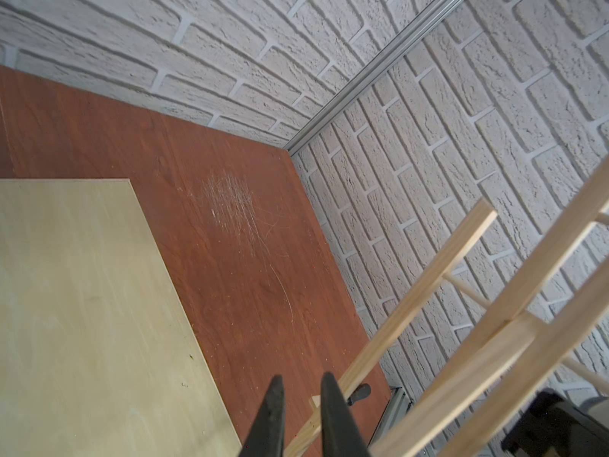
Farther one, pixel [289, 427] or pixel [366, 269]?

Pixel [366, 269] is the more distant one.

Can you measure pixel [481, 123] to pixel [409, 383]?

About 62.5 cm apart.

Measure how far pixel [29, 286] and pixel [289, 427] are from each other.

About 37.8 cm, straight-line.

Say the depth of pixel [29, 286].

Around 25.8 cm.

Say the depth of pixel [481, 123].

Somewhere near 55.2 cm.

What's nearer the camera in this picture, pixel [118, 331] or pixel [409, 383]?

That's pixel [118, 331].

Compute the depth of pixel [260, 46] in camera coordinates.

About 48.8 cm from the camera.

